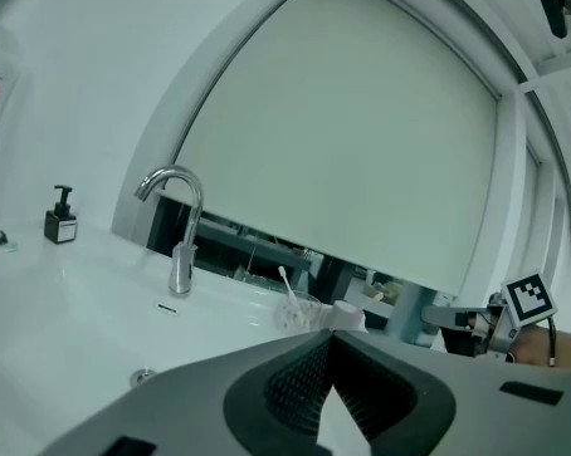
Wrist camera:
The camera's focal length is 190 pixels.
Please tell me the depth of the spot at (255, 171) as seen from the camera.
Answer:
The spot at (255, 171) sits about 67.2 cm away.
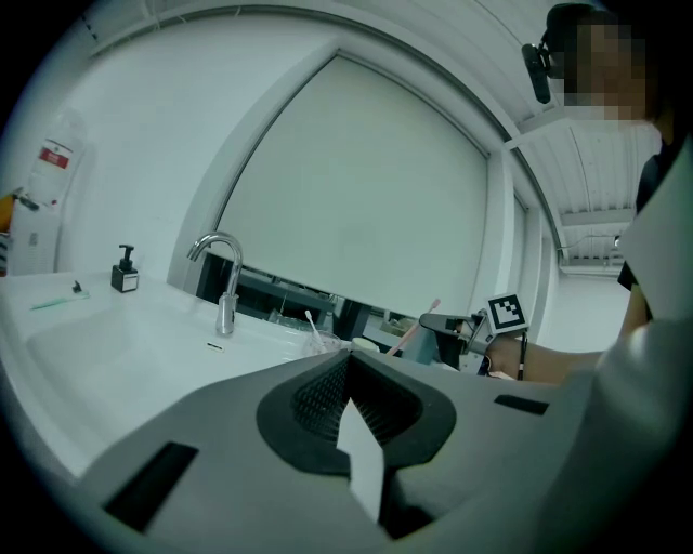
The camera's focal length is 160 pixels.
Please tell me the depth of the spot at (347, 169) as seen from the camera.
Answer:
The spot at (347, 169) sits about 71.1 cm away.
